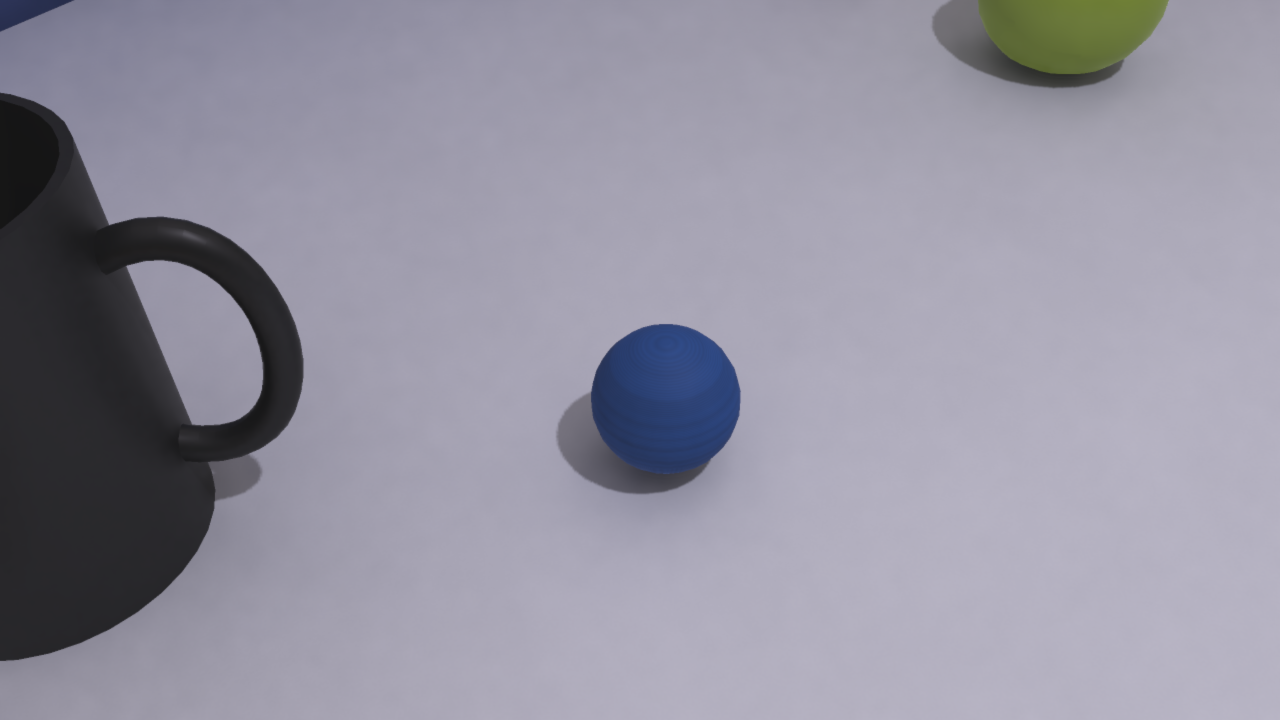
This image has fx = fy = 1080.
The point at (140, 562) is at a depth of 27.8 cm.
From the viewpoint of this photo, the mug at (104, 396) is 25.1 cm away.
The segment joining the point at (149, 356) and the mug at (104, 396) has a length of 2.1 cm.
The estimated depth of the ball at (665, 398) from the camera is 28.9 cm.
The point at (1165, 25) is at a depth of 52.8 cm.
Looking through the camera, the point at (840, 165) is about 43.8 cm away.
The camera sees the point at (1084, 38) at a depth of 45.2 cm.
